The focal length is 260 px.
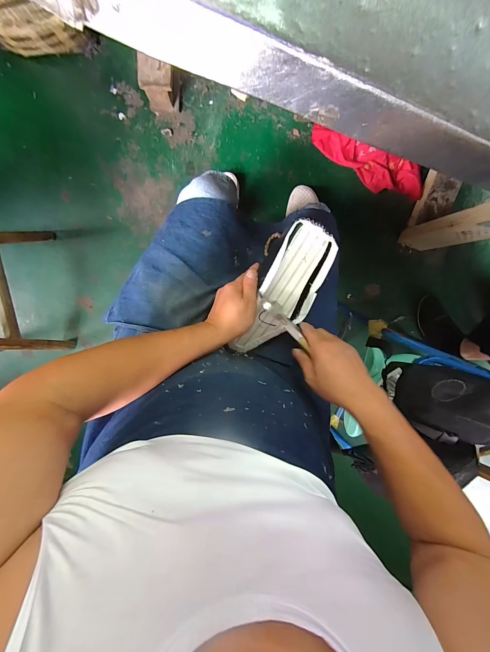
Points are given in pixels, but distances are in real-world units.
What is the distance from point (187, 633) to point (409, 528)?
0.310 m

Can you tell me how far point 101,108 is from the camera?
0.888 metres

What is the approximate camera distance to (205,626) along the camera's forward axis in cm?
13.8

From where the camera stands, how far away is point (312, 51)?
0.845ft

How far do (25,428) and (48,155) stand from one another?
1065 mm

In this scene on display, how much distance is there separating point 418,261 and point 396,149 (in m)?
0.892

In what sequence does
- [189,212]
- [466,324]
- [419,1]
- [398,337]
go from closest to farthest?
[419,1], [189,212], [398,337], [466,324]

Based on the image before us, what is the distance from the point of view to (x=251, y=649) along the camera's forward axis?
0.137m

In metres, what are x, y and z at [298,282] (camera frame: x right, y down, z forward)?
(0.085, -0.069, 0.410)

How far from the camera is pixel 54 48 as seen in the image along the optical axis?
836mm

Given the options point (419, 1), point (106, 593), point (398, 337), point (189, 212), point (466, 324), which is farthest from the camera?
point (466, 324)

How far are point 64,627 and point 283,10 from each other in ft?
1.561

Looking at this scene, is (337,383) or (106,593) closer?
(106,593)

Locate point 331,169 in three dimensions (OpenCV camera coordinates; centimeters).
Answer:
(30.6, -55.1, 92.3)

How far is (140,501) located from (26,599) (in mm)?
62

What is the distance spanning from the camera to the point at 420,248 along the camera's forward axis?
0.901 metres

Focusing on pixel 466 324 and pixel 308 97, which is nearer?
pixel 308 97

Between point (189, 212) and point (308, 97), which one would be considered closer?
point (308, 97)

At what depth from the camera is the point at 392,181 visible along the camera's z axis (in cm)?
90.3

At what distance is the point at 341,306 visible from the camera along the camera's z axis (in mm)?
871

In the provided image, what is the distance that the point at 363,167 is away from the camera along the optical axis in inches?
36.16

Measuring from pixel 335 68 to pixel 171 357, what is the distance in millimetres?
357

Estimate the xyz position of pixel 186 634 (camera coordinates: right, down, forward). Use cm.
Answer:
(-3.0, 16.2, 13.3)
